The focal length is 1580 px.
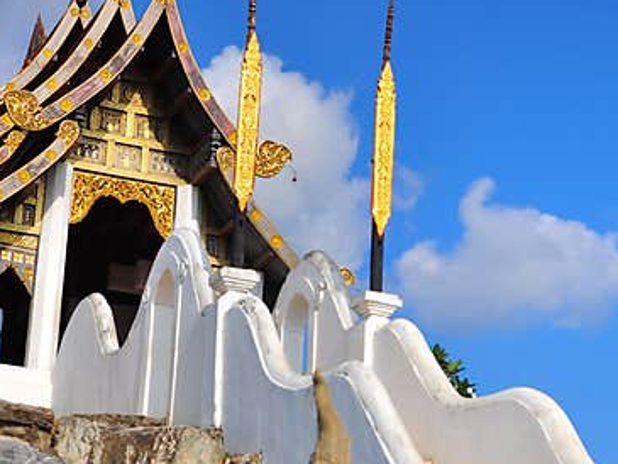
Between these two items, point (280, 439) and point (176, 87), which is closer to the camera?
point (280, 439)

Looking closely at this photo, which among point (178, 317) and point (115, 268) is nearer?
point (178, 317)

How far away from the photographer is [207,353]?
15.3 m

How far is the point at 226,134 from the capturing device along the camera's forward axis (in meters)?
20.0

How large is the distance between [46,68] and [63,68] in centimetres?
157

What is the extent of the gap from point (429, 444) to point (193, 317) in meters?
4.45

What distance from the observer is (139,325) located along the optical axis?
17.1 m

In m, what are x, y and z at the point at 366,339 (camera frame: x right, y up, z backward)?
(0.48, -0.91, -13.31)

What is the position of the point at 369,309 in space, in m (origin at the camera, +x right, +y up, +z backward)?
(0.52, -0.66, -13.48)

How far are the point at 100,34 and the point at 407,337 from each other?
903 cm

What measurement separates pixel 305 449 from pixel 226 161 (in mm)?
7427

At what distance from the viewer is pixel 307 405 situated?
12901 mm

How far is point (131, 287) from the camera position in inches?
952

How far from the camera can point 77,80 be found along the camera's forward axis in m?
21.2

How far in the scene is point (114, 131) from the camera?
2072cm

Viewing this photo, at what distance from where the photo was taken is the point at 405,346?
12753 millimetres

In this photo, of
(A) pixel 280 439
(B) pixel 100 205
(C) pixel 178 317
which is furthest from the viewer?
(B) pixel 100 205

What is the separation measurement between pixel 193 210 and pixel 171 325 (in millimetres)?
4299

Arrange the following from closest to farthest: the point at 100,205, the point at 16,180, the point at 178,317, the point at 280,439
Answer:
1. the point at 280,439
2. the point at 178,317
3. the point at 16,180
4. the point at 100,205

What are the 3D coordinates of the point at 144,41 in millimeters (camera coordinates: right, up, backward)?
(-2060, 2396, -20311)

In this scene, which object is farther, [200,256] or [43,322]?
[43,322]

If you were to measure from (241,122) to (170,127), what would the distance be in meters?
4.23

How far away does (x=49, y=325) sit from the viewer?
19837 millimetres
